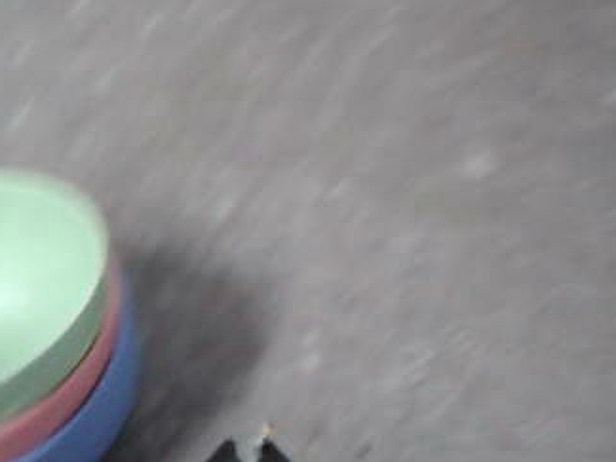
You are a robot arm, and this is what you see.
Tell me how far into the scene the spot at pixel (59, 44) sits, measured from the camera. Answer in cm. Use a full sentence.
Seen from the camera, the spot at pixel (59, 44) lies at a depth of 64.2 cm.
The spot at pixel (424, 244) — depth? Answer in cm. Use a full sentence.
The z-distance from the camera to the spot at pixel (424, 244) is 44.8 cm.
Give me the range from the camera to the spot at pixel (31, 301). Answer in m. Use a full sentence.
The z-distance from the camera to the spot at pixel (31, 301) is 0.417 m.
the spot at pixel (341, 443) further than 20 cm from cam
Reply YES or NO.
YES
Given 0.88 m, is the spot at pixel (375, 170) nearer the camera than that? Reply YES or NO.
YES
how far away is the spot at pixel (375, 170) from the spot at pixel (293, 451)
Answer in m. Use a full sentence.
The real-world distance between the spot at pixel (293, 451) and the spot at pixel (375, 170) is approximately 0.180 m.
